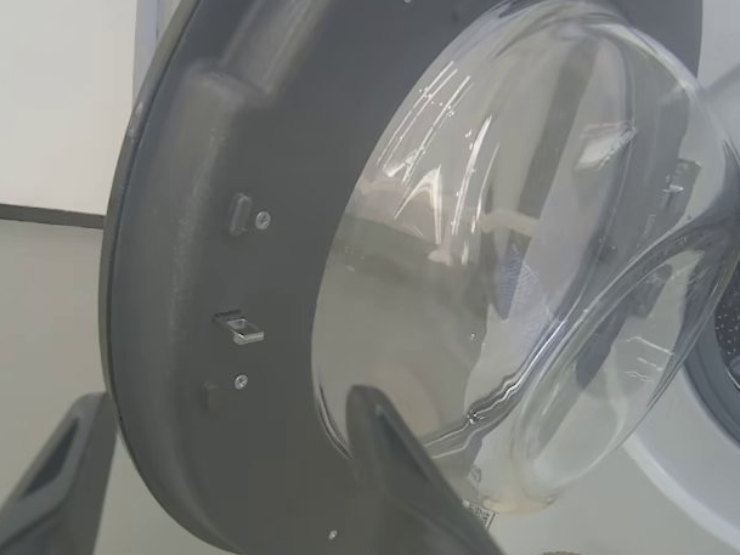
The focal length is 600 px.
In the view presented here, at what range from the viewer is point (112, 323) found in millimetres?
226

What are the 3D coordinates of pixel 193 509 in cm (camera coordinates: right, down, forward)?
(-8.3, 11.2, 27.2)

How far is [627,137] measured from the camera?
11.40 inches

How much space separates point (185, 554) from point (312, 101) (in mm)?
593

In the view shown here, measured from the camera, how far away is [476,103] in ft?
0.835

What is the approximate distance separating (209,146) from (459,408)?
0.537 feet

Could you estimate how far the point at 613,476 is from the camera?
0.609 metres

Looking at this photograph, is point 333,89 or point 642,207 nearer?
point 333,89

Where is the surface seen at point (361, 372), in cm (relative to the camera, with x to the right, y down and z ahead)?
(-0.4, 4.3, 27.0)

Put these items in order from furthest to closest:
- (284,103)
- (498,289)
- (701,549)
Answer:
1. (701,549)
2. (498,289)
3. (284,103)

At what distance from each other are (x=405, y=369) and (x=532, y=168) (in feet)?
0.330

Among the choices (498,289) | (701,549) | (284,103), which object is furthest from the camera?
(701,549)

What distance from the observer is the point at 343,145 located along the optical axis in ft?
0.796

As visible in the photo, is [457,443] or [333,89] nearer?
[333,89]

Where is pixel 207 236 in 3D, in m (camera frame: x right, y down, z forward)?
(-0.059, -0.015, 0.213)

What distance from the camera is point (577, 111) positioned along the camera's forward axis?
274 mm

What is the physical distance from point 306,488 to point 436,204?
170 millimetres

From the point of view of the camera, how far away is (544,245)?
0.909 ft

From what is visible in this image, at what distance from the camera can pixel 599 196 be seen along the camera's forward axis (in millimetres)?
287

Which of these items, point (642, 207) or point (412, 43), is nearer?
point (412, 43)

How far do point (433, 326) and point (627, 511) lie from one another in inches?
17.88

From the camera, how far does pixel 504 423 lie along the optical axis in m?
0.293
